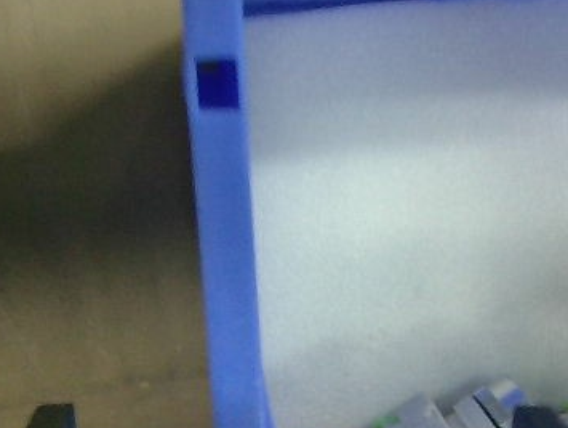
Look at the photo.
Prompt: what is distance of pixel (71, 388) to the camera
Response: Depth: 28.8 centimetres.

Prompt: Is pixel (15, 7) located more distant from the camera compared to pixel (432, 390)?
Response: No.

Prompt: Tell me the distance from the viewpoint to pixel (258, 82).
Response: Pixel (258, 82) sits about 26.8 centimetres away.

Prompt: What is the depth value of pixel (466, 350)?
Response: About 30.6 centimetres from the camera.

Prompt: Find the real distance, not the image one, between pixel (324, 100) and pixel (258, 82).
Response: Around 2.5 centimetres, point to point.

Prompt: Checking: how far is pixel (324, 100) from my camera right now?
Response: Maybe 27.2 centimetres.

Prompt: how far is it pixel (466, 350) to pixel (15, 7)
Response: About 21.6 centimetres.

